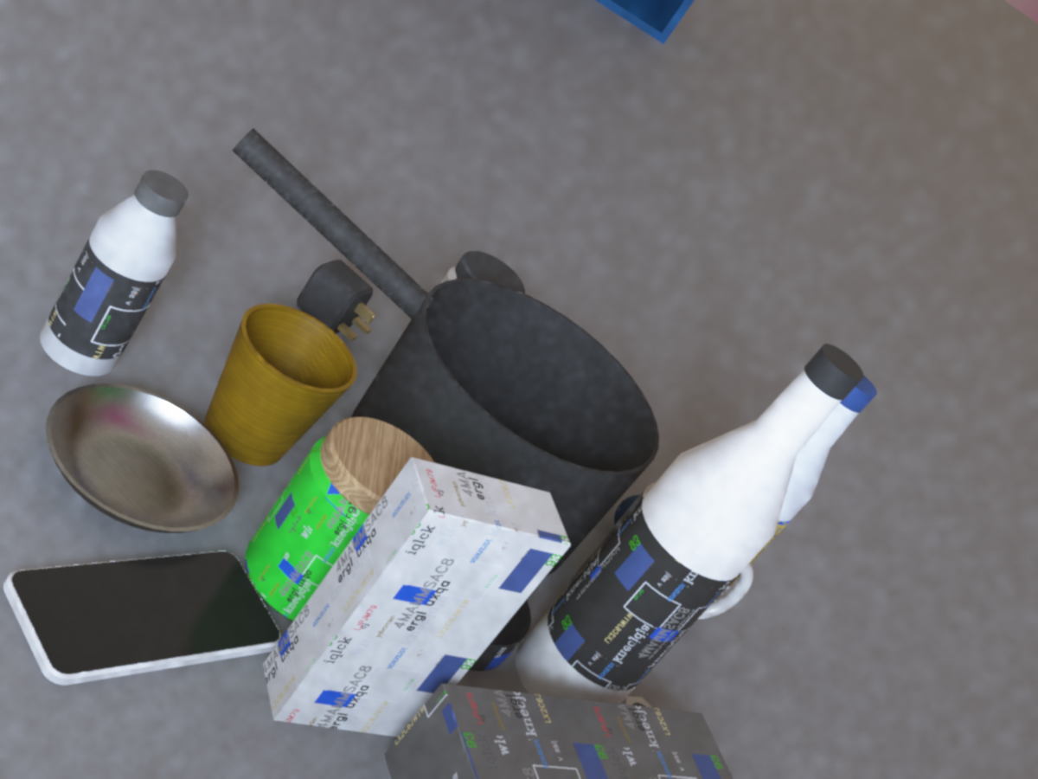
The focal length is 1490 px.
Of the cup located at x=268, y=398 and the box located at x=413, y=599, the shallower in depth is the box.
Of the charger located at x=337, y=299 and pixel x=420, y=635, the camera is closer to pixel x=420, y=635.
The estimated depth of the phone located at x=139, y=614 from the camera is 82.7 centimeters.
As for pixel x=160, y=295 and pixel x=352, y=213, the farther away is pixel x=352, y=213.
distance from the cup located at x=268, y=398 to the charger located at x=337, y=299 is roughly 21.0 centimeters
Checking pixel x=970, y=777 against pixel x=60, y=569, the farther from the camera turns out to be pixel x=970, y=777.
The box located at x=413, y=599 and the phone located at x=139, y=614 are 15.8 centimeters apart.
